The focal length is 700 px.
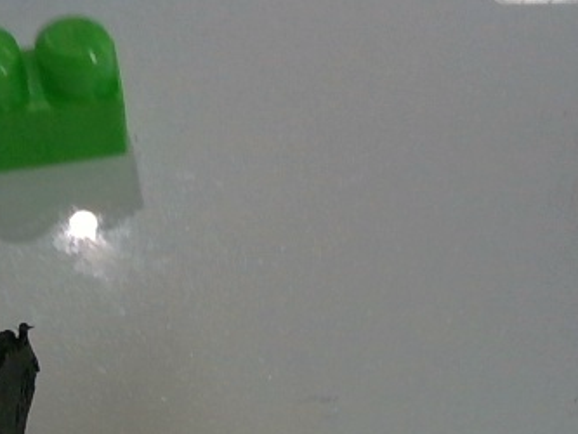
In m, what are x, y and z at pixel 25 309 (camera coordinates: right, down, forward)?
(-0.095, 0.034, 0.246)

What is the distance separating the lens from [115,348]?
24.5 cm

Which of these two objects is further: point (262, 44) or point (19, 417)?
point (262, 44)

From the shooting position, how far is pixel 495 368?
0.266 meters

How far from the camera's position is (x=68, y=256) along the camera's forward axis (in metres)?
0.259

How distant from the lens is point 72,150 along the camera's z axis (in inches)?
10.53

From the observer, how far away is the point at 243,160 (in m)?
0.293

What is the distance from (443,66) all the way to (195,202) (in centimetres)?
14.4

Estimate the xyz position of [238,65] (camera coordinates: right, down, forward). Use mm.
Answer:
(-23, -71, 318)

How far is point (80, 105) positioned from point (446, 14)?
0.668ft

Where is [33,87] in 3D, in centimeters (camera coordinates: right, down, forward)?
(-9.2, -4.7, 24.2)

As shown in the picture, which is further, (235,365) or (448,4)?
(448,4)

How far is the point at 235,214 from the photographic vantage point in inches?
11.00

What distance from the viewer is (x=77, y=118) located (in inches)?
9.85

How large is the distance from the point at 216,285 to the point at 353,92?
0.382 feet

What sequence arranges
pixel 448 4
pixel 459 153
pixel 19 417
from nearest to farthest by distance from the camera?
pixel 19 417
pixel 459 153
pixel 448 4

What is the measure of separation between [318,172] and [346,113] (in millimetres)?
36

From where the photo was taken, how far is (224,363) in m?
0.249

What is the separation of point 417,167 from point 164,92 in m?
0.116

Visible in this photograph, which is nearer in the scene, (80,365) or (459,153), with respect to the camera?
(80,365)

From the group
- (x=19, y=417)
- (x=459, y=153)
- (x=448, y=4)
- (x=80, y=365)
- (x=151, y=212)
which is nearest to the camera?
(x=19, y=417)

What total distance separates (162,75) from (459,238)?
0.147m

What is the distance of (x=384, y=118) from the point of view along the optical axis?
31.6 cm
